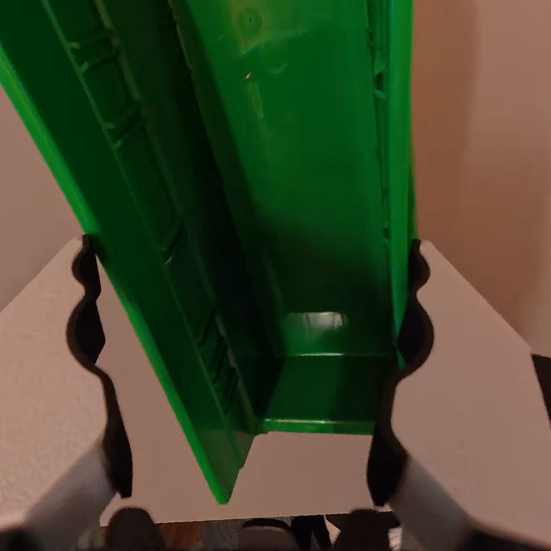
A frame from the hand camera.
Tell me which of pixel (524, 120) and pixel (150, 244) sits nearer to the lens. -> pixel (150, 244)
Give me the range from the camera to pixel (476, 436). Answer in cm. Number only. -> 7.4
distance from camera to pixel (109, 42)? Answer in cm. Number only. -> 14.8
Is it pixel (389, 59) or pixel (52, 340) that's farther from the camera? -> pixel (389, 59)
Work out how far pixel (253, 4) is from the camera's viewpoint. Answer in cm. Number only. -> 17.7
Taking depth into account, what's the distance between pixel (52, 340) and pixel (109, 42)? Answer in cm. Number only. -> 11.0
